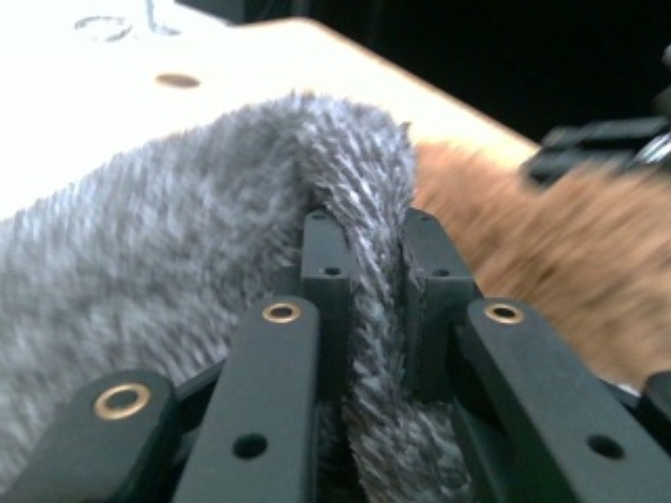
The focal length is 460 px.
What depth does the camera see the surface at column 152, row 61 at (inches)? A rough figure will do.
The surface at column 152, row 61 appears at a camera distance of 18 inches.

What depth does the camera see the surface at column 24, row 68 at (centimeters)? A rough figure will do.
In this image, the depth of the surface at column 24, row 68 is roughly 41 centimeters.

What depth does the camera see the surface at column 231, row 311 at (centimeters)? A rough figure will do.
Relative to the camera, the surface at column 231, row 311 sits at a depth of 12 centimeters.

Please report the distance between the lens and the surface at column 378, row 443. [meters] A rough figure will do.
From the lens, the surface at column 378, row 443 is about 0.09 meters away.

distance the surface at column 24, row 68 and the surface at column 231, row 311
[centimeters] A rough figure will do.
The direct distance between the surface at column 24, row 68 and the surface at column 231, row 311 works out to 43 centimeters.

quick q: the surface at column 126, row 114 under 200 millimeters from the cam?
No.

